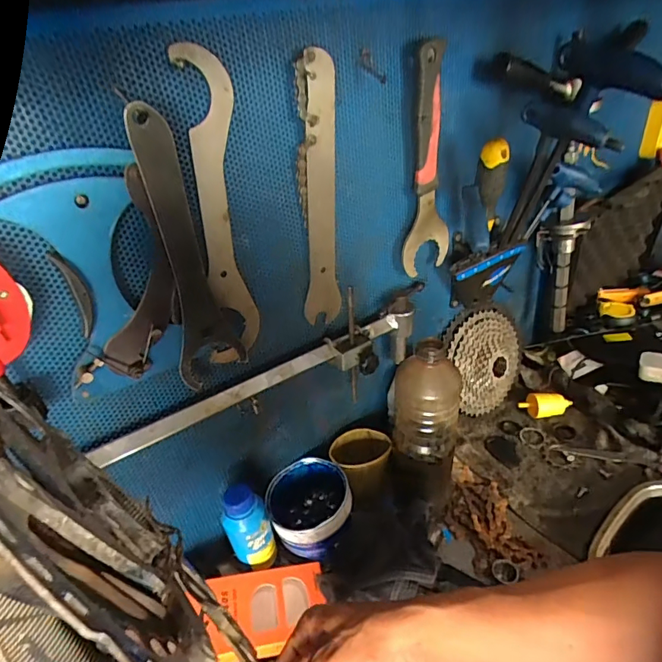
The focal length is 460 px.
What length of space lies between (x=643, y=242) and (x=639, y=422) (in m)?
0.429

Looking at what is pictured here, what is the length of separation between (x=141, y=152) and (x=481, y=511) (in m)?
0.571

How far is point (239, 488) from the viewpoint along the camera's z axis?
19.56 inches

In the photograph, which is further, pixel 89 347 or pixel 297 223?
pixel 297 223

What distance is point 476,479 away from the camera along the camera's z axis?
65.2 centimetres

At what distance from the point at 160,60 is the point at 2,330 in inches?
8.84

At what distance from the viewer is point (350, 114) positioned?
45.5cm

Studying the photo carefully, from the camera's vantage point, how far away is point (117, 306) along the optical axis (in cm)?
37.3

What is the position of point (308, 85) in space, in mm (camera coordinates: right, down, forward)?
(-20, -210, 390)

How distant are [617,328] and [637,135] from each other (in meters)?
0.319

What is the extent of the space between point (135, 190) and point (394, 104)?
0.895 ft

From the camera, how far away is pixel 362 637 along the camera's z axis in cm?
36.2

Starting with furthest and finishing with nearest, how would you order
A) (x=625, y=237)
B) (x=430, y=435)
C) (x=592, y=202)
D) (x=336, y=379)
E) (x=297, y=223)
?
(x=625, y=237)
(x=592, y=202)
(x=336, y=379)
(x=430, y=435)
(x=297, y=223)

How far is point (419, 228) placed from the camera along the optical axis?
0.541m

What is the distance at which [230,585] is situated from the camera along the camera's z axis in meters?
0.507

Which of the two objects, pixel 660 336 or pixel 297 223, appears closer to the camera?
pixel 297 223

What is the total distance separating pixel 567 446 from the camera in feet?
2.254

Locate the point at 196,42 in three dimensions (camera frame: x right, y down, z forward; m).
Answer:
(-0.102, -0.218, 0.345)

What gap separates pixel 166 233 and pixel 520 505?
555 mm

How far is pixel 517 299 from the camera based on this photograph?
0.749 m

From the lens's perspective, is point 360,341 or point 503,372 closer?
point 360,341

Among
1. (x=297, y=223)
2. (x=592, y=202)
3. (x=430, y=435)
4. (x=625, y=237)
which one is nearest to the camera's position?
(x=297, y=223)

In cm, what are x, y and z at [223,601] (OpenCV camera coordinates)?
(-11.6, 29.4, 49.5)
